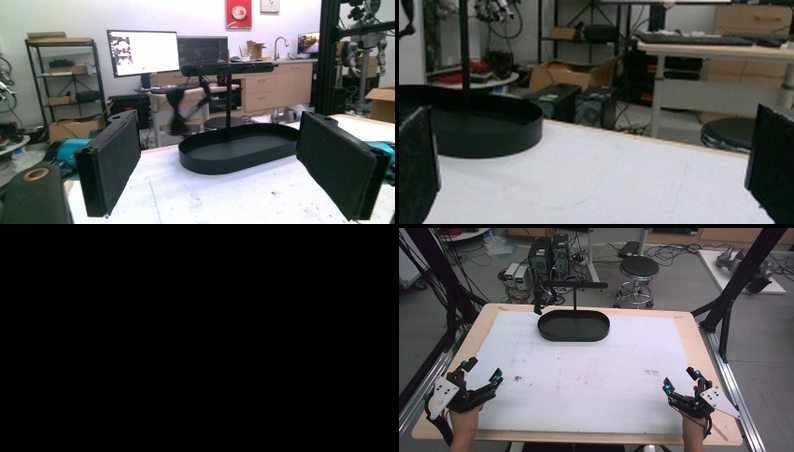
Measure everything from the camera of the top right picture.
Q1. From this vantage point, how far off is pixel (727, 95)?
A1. 75.0 inches

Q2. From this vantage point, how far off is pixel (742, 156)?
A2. 18.4 inches

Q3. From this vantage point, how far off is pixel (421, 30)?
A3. 95.6 inches

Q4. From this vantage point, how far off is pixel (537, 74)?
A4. 111.7 inches

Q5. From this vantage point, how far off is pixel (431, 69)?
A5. 117.4 inches

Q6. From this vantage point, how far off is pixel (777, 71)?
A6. 94.2 inches

